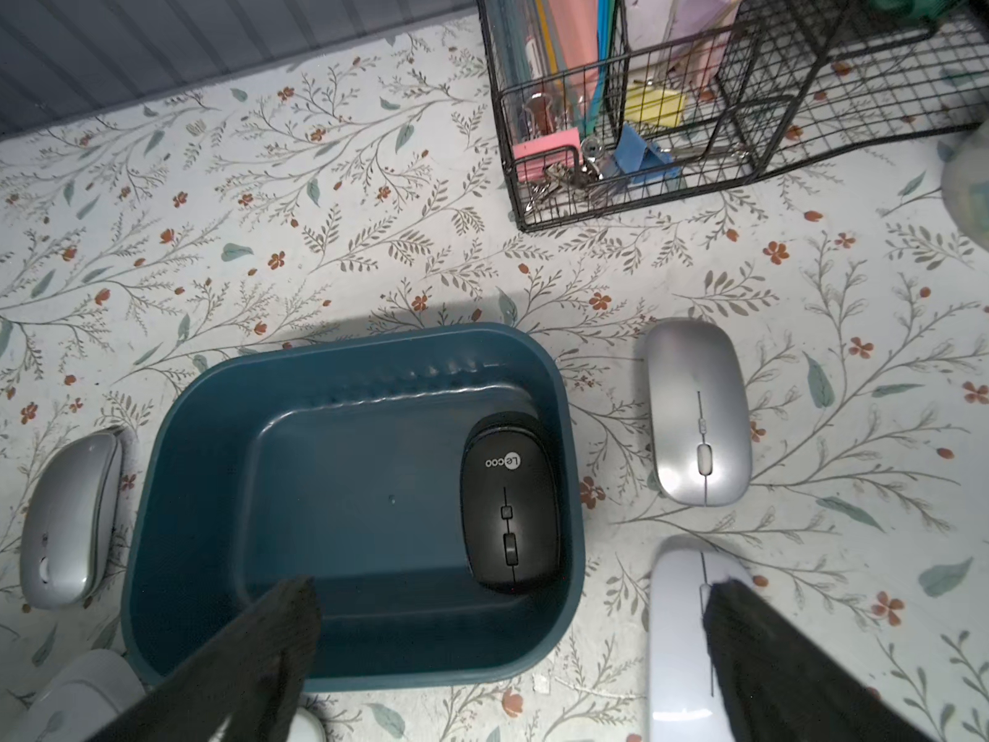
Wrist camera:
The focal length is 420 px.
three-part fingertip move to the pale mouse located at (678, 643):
8.2cm to the right; 12.5cm down; 6.8cm forward
